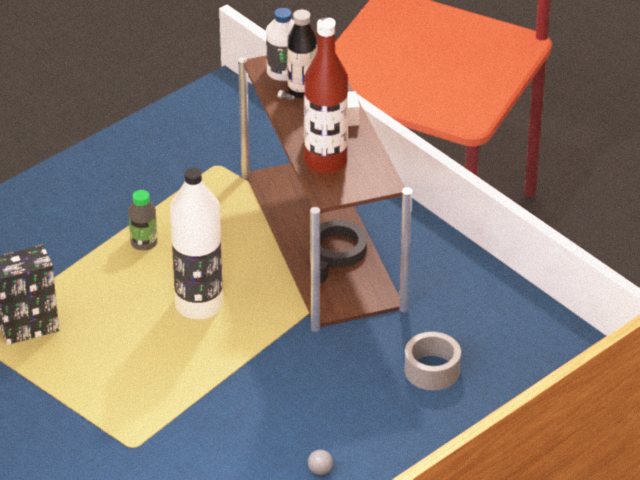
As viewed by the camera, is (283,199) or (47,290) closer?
(47,290)

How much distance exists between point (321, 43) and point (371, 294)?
0.551m

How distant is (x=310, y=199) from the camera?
4248 millimetres

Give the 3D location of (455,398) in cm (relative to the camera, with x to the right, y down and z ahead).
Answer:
(23.9, 27.9, 428.2)

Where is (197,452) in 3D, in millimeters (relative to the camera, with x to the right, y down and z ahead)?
(-211, 366, 4185)

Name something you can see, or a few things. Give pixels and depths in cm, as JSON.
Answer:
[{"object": "ball", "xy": [320, 462], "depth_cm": 411.7}, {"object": "bottle", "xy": [196, 249], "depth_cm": 431.7}]

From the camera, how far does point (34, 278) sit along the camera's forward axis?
4.302 metres

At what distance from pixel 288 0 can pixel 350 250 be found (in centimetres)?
194.1

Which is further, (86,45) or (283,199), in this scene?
(86,45)

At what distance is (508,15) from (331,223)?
186.4cm

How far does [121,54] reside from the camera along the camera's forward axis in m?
6.176

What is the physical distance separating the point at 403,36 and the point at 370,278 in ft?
3.626

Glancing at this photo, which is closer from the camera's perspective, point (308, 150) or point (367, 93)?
point (308, 150)

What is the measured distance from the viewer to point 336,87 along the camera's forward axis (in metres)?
4.180

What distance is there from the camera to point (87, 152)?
4.791 meters

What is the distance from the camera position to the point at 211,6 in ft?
20.767

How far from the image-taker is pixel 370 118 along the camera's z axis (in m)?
4.674

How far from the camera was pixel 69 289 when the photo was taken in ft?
14.731
